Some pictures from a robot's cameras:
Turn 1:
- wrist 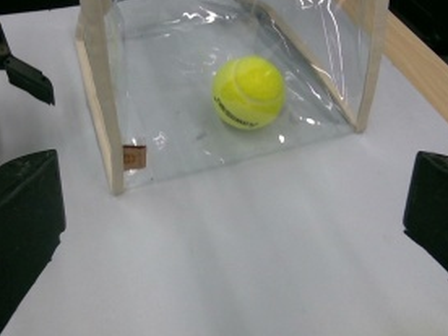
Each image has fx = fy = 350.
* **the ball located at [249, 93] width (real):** 6.2 centimeters
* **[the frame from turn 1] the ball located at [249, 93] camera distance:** 30.0 centimeters
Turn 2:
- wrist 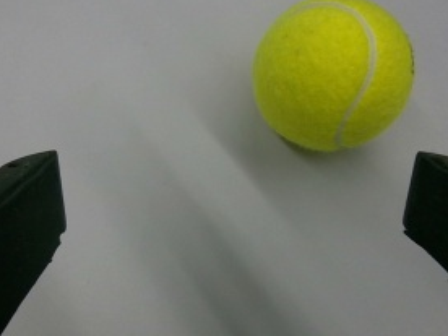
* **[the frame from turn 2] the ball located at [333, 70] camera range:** 12.5 centimeters
